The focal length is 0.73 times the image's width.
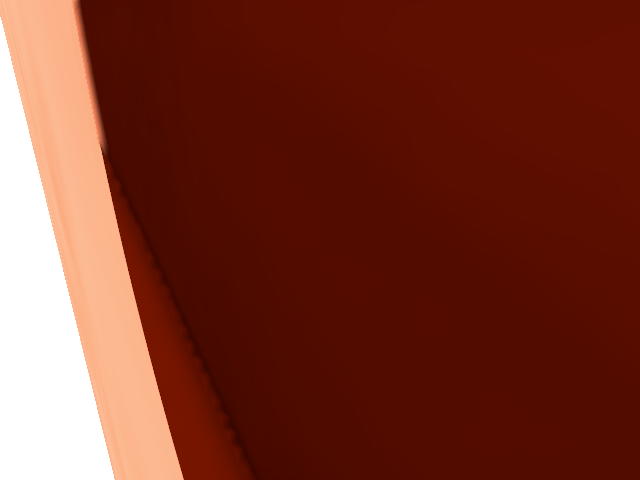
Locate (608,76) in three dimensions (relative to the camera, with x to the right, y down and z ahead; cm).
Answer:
(8.1, -4.6, 13.2)

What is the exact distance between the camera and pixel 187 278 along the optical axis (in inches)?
24.91

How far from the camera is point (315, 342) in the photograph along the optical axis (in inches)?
13.08

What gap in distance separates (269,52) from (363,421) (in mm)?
242

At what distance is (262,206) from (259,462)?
313 millimetres

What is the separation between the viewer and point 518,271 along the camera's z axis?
0.172 metres

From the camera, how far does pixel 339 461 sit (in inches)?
13.35

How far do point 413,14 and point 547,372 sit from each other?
147 millimetres

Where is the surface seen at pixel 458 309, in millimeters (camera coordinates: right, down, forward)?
(60, 30, 203)

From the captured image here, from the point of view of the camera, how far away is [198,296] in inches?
23.65

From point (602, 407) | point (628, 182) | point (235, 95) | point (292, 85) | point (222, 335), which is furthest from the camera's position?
point (222, 335)

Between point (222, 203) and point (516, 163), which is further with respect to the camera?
point (222, 203)

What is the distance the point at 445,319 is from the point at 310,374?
0.547ft

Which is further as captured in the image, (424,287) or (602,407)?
(424,287)

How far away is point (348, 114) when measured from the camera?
0.242 m

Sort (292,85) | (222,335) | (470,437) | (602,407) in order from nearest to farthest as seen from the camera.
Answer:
(602,407) < (470,437) < (292,85) < (222,335)

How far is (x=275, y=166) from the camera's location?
1.077ft

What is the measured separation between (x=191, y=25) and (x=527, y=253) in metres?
0.365

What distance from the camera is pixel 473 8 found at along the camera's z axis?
165 mm

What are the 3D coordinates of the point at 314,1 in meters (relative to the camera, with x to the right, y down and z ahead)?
(-0.003, -0.125, 0.247)

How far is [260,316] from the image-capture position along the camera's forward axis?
418 millimetres

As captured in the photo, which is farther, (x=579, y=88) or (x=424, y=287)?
(x=424, y=287)

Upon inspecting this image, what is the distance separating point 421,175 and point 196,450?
503 mm
